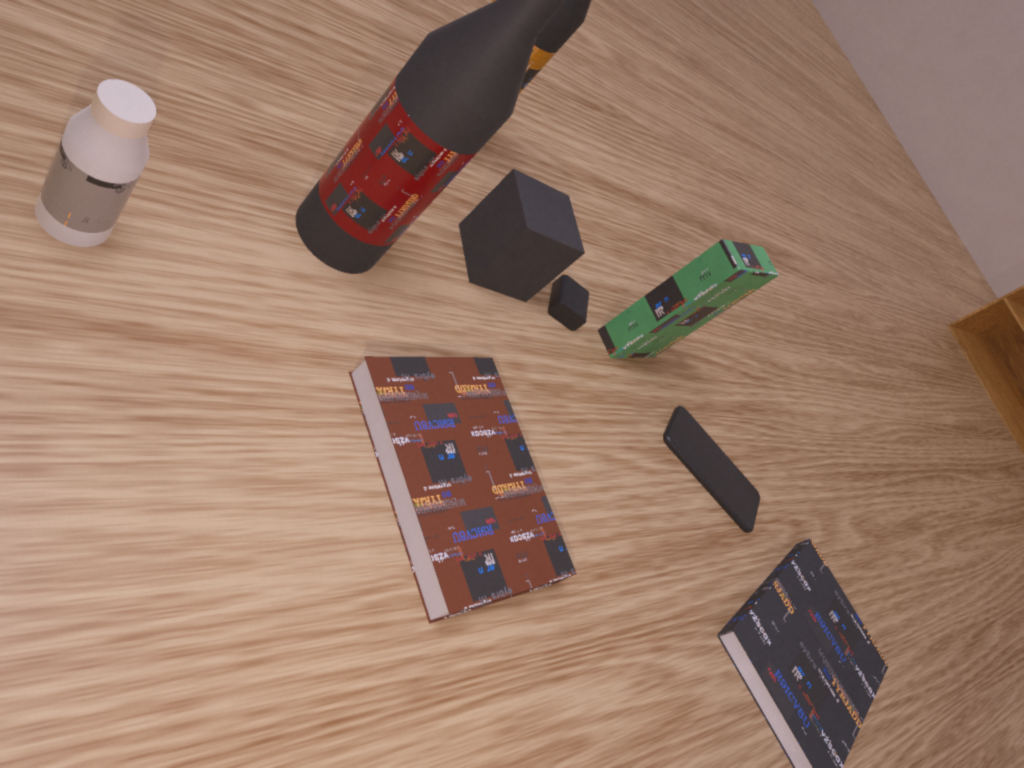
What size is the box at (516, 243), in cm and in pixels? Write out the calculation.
Real size ≈ 12.2 cm
Edge pixels: (477, 284), (565, 194)
Apparent size = √((565 - 477)² + (284 - 194)²) = 126 px
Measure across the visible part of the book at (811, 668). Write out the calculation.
Real size ≈ 16.7 cm
Edge pixels: (761, 585), (854, 739)
Apparent size = √((854 - 761)² + (739 - 585)²) = 180 px
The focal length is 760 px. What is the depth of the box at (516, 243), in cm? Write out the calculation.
Distance from the camera = focal length × real size / apparent size = 760 × 12.2 / 126 = 73.6 cm
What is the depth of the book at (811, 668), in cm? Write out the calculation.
Distance from the camera = focal length × real size / apparent size = 760 × 16.7 / 180 = 70.5 cm
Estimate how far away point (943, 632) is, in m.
1.03
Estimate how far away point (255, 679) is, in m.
0.42
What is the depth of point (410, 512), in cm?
52.3
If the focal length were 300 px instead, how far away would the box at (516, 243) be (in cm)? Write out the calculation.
Distance from the camera = focal length × real size / apparent size = 300 × 12.2 / 126 = 29.0 cm
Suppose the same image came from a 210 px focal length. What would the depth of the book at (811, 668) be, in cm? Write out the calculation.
Distance from the camera = focal length × real size / apparent size = 210 × 16.7 / 180 = 19.5 cm
